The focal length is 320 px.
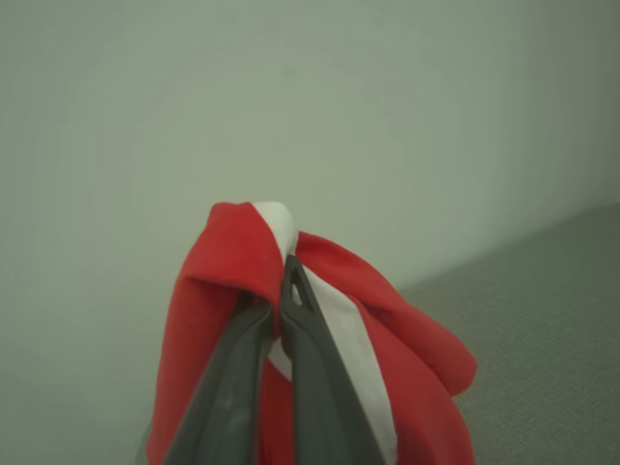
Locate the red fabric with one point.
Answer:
(406, 361)

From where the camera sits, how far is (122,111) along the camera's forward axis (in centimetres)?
29.8

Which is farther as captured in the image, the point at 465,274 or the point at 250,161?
the point at 465,274

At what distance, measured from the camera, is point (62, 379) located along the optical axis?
0.387 meters

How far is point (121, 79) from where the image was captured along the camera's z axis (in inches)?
11.26

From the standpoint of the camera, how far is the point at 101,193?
320 millimetres

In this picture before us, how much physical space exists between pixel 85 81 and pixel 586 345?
0.555 m

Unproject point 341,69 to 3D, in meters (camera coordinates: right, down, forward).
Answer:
(0.037, -0.188, 0.365)

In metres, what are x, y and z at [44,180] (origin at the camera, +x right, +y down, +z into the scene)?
(-0.267, -0.052, 0.294)

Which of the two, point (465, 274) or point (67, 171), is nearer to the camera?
point (67, 171)

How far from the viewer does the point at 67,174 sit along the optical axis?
300mm

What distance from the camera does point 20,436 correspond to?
394mm

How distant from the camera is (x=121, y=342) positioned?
1.317 feet

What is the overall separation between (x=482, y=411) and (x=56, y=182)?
0.460 metres

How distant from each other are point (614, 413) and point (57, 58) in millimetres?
571

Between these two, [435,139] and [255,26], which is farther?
[435,139]

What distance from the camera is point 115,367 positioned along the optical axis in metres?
0.413

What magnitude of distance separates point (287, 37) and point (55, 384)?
0.519 meters
